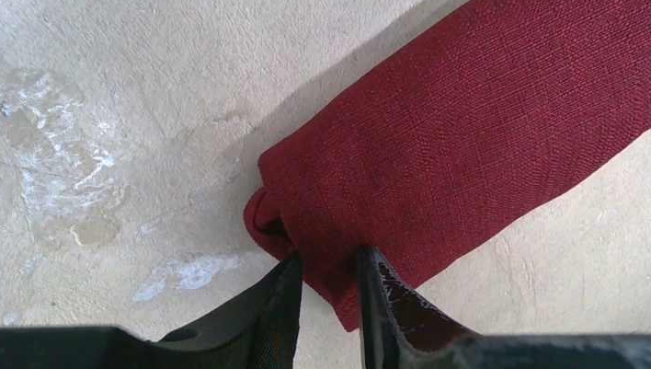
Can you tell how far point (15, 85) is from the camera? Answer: 11.3 centimetres
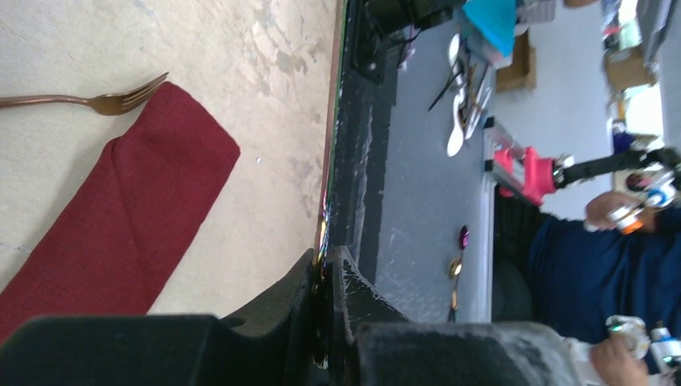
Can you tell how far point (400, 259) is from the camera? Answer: 54.1 centimetres
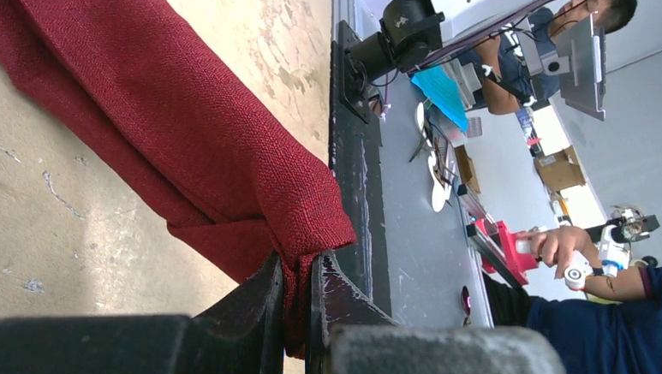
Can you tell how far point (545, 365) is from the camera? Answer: 3.1 centimetres
